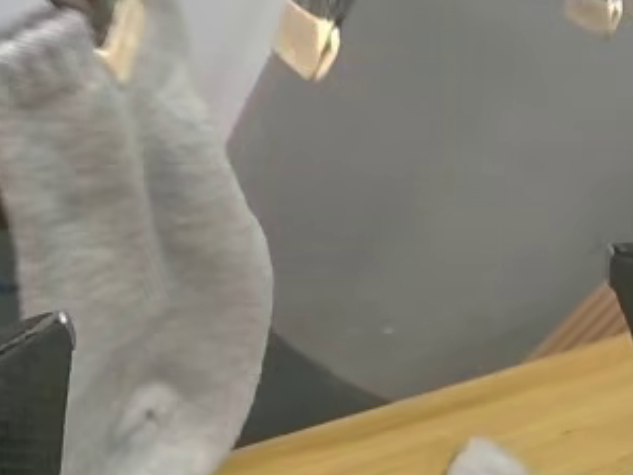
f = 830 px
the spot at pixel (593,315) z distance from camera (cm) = 55.8
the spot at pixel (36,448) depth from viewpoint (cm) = 8.8
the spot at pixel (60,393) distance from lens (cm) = 10.0
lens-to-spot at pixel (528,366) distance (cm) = 45.8
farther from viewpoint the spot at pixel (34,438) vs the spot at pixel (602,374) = spot at pixel (602,374)
